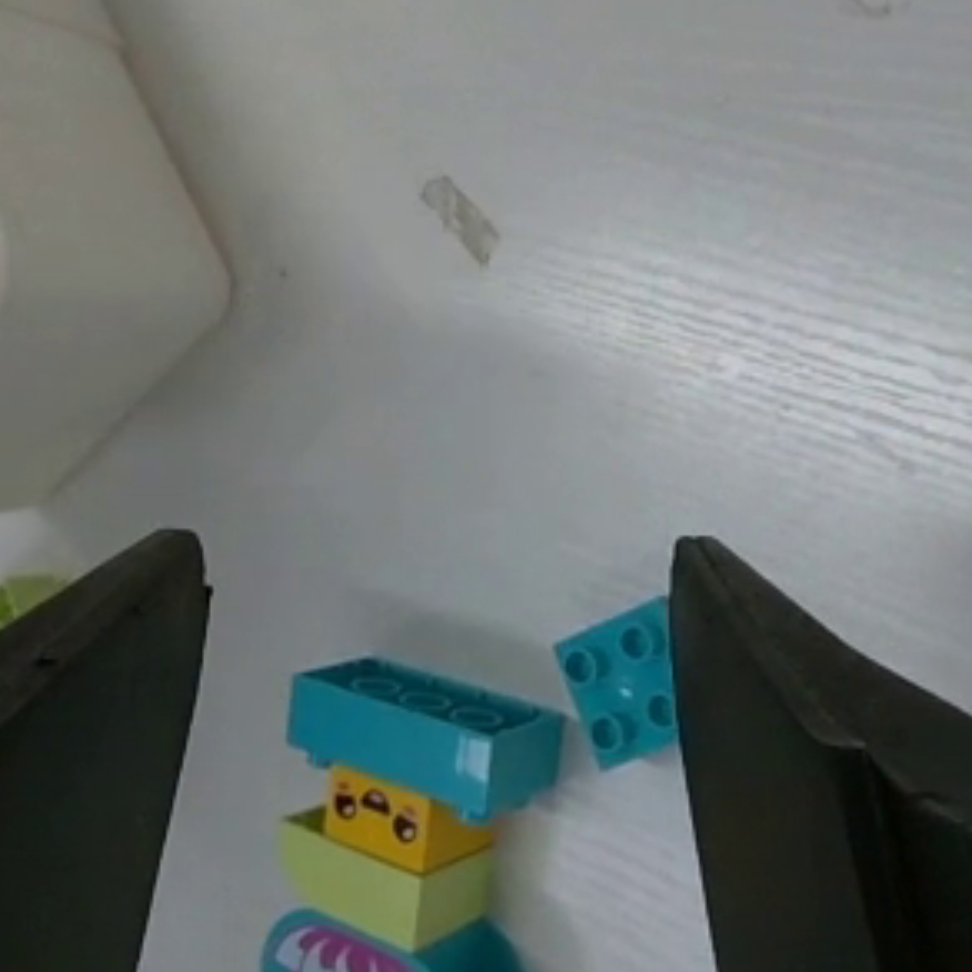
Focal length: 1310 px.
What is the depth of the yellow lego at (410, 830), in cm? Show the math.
Actual span ≈ 3.9 cm
Endpoints: (326, 797), (471, 855)
Span in pixels = √((471 - 326)² + (855 - 797)²) = 156 px
Depth = focal length × actual span / span in pixels = 1310 × 3.9 / 156 = 32.8 cm
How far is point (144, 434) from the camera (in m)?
0.42
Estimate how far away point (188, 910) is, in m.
0.40
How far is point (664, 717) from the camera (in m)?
0.29
